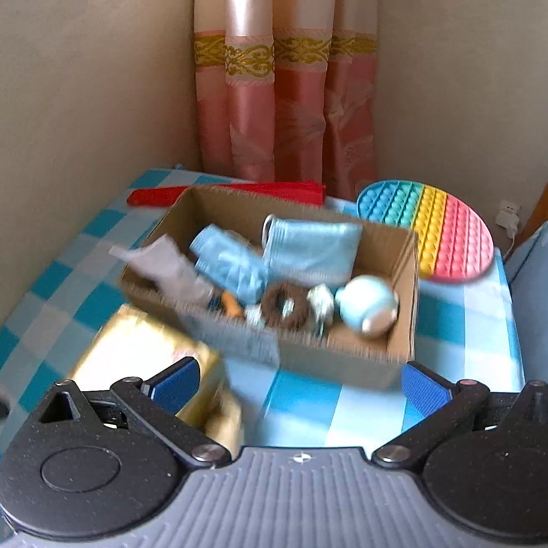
Q1. If the robot exchanged the positions of the brown scrunchie and the pale blue soft toy, would the brown scrunchie appear on the left or right of the pale blue soft toy?
A1. right

Q2. Shifting my gaze from the brown scrunchie to the pale blue soft toy in this shot, do my eyes move left or right?
A2. right

